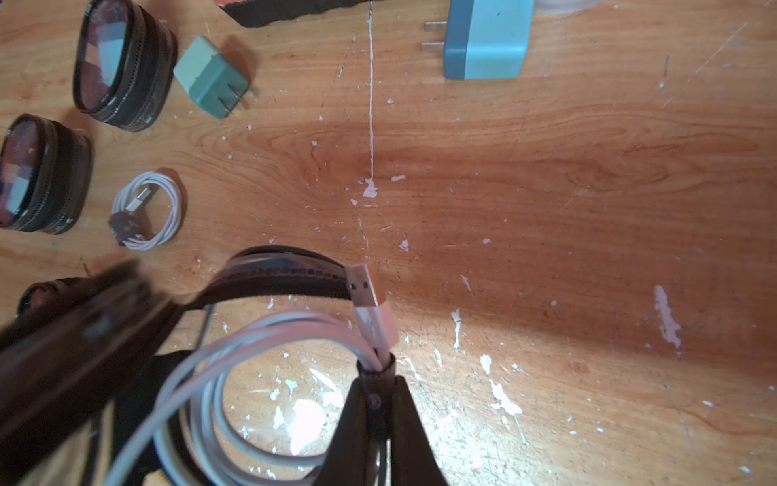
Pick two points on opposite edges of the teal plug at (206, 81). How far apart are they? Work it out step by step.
Real size ≈ 4.0 cm
Edge pixels: (190, 98), (228, 60)
Apparent size = √((228 − 190)² + (98 − 60)²) = 54 px
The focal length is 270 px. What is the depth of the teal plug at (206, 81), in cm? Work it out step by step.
Depth = focal length × real size ÷ apparent size = 270 × 4.0 ÷ 54 = 20.0 cm
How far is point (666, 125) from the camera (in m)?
0.145
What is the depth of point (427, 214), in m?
0.176
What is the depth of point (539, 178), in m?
0.160
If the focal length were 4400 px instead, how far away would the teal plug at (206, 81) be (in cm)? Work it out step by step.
Depth = focal length × real size ÷ apparent size = 4400 × 4.0 ÷ 54 = 325.9 cm
